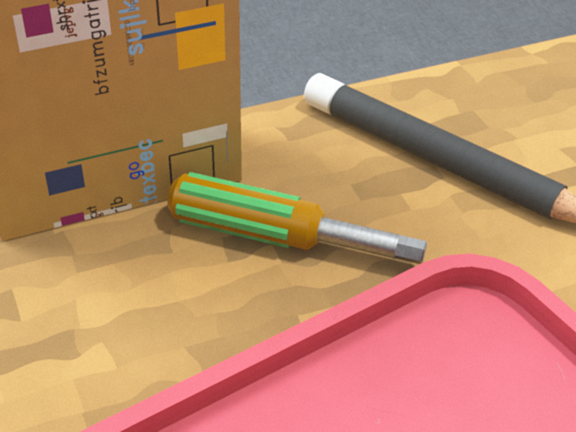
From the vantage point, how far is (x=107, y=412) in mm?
304

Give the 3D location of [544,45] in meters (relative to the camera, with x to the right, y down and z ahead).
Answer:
(0.124, -0.082, 0.465)

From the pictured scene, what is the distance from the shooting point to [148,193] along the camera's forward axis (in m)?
0.37

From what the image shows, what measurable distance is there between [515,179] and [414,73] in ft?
0.31

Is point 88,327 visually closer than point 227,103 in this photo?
Yes

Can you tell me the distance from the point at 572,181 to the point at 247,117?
0.14 meters

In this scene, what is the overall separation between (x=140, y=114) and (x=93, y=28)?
0.133ft

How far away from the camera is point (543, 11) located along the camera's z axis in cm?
198.7

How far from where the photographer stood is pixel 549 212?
366 mm

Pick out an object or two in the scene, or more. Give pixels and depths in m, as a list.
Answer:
- screwdriver (277,218): 0.348 m

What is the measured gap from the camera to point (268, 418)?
0.983ft

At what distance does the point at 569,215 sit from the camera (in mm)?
364

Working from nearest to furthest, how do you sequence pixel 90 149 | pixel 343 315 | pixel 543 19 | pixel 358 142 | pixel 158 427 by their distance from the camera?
pixel 158 427 → pixel 343 315 → pixel 90 149 → pixel 358 142 → pixel 543 19

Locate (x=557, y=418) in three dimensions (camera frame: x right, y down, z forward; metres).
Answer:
(0.084, 0.063, 0.302)

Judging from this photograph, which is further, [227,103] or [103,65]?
[227,103]

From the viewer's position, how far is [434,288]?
340 millimetres

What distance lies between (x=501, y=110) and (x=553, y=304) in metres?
0.13

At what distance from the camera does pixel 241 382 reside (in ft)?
1.00
